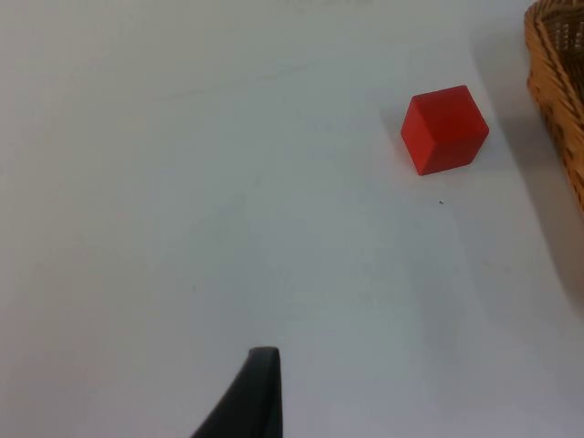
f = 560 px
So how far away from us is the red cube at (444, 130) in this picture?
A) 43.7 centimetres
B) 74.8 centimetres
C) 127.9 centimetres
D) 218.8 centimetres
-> A)
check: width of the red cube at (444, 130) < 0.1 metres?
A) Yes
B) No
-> A)
